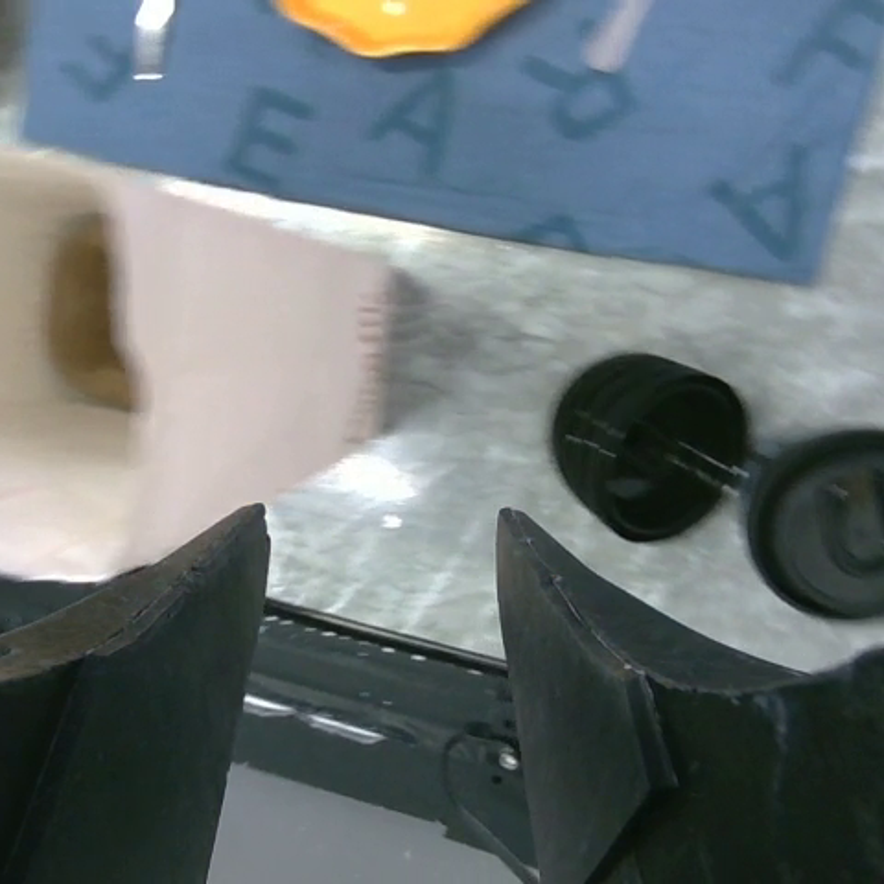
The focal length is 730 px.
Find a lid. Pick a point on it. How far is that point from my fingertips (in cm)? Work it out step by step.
Where the fingertips would meet: pixel (378, 528), depth ≈ 14.9 cm
Lid: pixel (859, 514), depth ≈ 30.2 cm
Ahead = object depth - fingertip depth = 30.2 - 14.9 = 15.3 cm
Right of the fingertips ≈ 19.7 cm
Down from the fingertips ≈ 1.4 cm
Total distance = sqrt(ahead^2 + right^2 + down^2) = sqrt(15.3^2 + 19.7^2 + 1.4^2) = 25.0 cm
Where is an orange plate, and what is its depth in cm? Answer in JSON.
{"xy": [396, 35], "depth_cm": 41.0}
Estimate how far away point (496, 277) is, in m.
0.427
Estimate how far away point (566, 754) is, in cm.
8.5
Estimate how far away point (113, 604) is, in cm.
9.4
